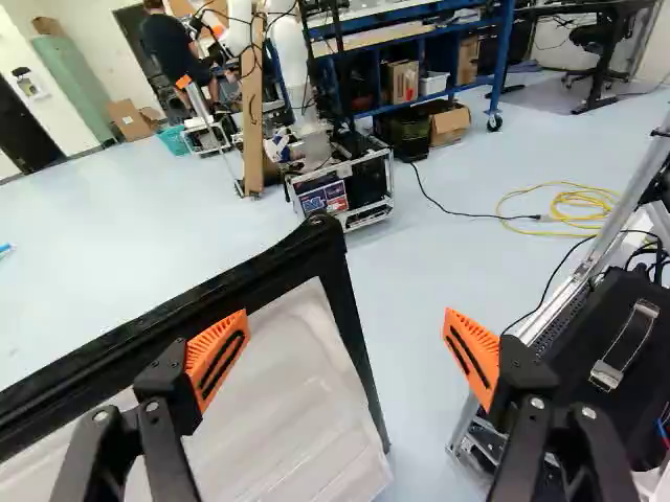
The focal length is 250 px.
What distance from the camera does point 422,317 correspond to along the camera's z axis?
1052 millimetres

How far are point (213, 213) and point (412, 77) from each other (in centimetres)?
194.1

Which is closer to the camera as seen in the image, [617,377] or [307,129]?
[617,377]

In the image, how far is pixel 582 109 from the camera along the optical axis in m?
2.38

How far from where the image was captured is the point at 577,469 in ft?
0.31

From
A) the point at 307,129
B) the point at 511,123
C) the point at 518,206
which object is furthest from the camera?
the point at 511,123

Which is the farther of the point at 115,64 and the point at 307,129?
the point at 115,64

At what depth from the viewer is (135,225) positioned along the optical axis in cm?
215.3

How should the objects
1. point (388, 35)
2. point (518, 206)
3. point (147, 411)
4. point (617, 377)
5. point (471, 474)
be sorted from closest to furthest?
point (147, 411)
point (617, 377)
point (471, 474)
point (518, 206)
point (388, 35)

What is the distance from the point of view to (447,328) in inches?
6.81

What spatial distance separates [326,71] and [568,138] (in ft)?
6.72

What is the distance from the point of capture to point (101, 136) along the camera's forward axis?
4.78 meters

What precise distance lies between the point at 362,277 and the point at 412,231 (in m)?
0.45

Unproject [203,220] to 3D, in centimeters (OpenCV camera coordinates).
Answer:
(-114.1, -33.8, 199.3)

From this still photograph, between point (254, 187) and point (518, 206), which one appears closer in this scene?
point (518, 206)

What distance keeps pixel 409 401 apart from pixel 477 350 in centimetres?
80.7

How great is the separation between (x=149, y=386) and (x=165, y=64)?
3.90 metres

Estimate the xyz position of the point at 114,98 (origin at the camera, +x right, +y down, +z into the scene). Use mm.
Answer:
(-4662, -3301, 4850)

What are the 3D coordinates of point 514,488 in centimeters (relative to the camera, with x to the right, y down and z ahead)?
(5.3, 7.2, 7.6)

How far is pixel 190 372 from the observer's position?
118 millimetres

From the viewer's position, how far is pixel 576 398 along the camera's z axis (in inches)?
12.69

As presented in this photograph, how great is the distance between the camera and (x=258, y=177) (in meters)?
2.00

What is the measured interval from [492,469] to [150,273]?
6.435 ft
